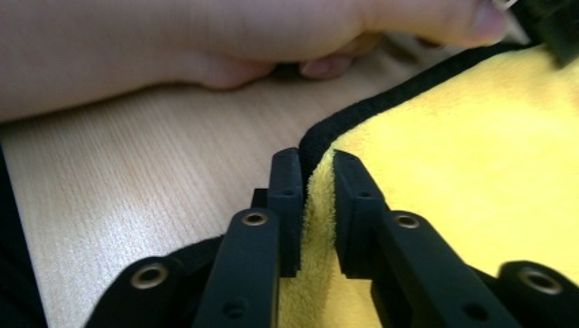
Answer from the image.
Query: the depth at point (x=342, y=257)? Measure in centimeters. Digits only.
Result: 8.1
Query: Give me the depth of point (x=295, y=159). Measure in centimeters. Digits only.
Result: 9.7
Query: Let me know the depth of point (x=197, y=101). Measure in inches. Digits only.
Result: 5.9
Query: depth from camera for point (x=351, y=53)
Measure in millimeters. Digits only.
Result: 150
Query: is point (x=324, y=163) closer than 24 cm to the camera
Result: yes
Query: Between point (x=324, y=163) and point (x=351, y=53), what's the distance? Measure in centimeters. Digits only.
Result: 7.7
